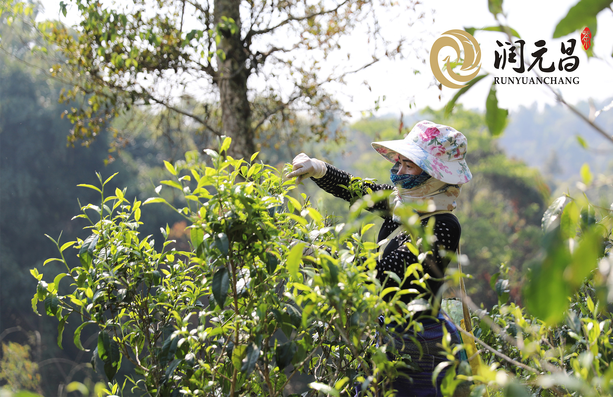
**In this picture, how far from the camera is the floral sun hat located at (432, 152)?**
Roughly 192.9 cm.

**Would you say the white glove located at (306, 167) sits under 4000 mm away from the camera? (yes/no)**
Yes.

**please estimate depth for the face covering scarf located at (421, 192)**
Roughly 194.0 cm.

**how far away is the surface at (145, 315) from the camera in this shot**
Roughly 169.5 cm.

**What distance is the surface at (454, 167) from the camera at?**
Roughly 192.6 cm.

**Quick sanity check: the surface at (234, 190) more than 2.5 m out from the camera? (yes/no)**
No.

